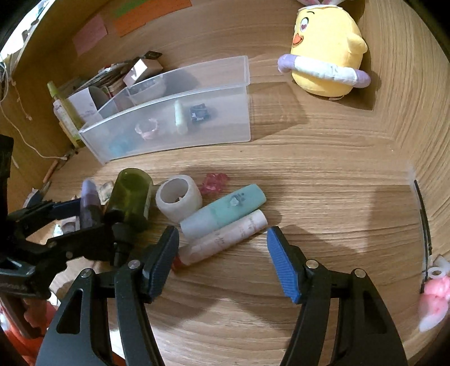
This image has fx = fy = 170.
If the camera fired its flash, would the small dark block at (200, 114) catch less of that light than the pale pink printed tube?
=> Yes.
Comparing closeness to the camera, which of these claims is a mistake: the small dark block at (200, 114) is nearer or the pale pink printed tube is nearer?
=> The small dark block is nearer.
